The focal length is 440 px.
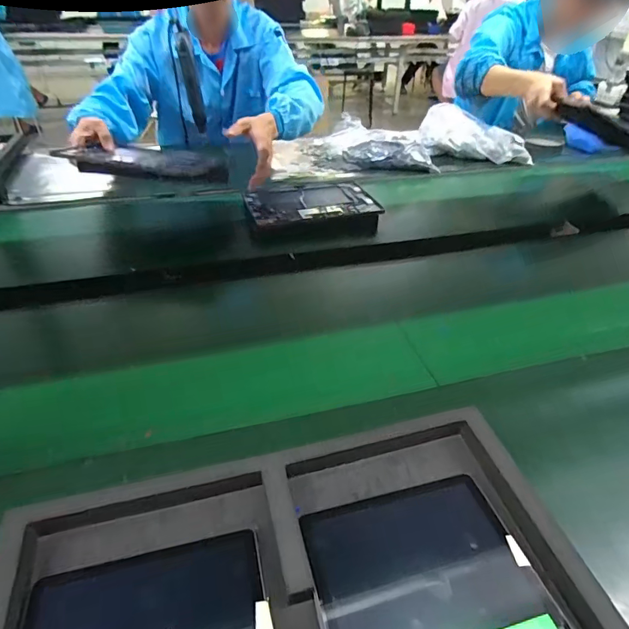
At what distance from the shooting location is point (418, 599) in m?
0.320

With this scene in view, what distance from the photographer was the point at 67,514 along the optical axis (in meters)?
0.362

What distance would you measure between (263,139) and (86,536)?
2.288 feet

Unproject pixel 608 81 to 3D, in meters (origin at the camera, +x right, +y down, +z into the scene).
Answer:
(1.135, -0.901, 1.687)

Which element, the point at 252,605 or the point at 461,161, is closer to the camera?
the point at 252,605

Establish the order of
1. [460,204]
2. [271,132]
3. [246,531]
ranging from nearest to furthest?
[246,531] < [271,132] < [460,204]

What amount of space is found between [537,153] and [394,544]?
1230mm

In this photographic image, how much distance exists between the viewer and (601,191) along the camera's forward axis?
126.6cm

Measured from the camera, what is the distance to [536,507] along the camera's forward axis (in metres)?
0.369

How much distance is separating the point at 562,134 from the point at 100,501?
1350 millimetres

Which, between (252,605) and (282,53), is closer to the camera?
(252,605)

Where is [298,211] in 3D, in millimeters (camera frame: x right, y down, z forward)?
(-29, -192, 814)

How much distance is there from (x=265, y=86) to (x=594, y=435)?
1.023m

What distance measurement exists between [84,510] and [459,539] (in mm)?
314

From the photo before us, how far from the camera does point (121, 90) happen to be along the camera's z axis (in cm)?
97.2

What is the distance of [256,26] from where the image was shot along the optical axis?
104.4 centimetres

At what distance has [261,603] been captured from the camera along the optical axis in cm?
31.4

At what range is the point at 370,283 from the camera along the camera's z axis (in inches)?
48.14

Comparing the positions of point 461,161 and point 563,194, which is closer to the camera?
point 461,161

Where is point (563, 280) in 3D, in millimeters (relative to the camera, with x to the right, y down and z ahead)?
(633, -86, 1110)

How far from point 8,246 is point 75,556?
0.747 metres

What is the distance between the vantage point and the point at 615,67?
1665 mm

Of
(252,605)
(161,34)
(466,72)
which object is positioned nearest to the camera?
(252,605)
